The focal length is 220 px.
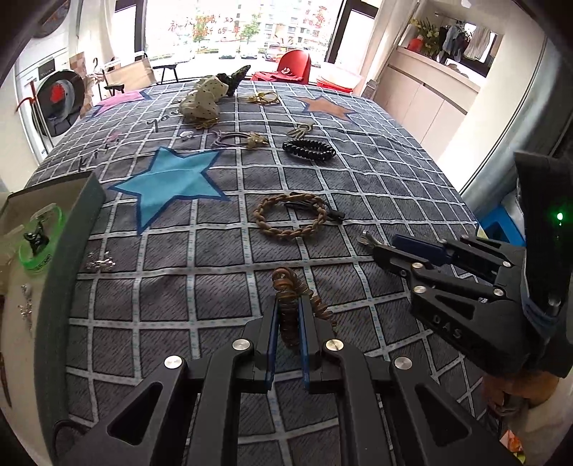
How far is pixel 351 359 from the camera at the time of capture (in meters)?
0.07

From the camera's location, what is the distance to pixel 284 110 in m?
0.32

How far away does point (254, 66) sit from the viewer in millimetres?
1507

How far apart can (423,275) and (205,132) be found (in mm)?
291

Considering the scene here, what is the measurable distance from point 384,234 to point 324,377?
16.8 cm

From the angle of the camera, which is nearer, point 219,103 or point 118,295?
point 118,295

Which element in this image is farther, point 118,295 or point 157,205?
point 157,205

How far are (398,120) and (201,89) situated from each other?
1790 mm

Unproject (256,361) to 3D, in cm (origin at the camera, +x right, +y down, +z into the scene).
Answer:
(-1.2, 4.4, 7.4)

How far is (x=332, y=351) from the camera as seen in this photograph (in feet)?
0.24

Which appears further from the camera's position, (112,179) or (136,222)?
(112,179)

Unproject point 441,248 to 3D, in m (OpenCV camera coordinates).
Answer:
(0.121, 0.003, 0.146)

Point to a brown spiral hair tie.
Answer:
(289, 312)

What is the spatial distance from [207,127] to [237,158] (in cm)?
9.0

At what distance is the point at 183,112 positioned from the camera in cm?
25.6

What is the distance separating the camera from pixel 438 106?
103.7cm

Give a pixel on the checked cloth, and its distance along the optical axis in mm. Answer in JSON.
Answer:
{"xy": [201, 297], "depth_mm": 137}

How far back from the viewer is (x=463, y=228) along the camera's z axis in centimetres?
24.5

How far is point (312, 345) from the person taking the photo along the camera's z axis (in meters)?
0.08
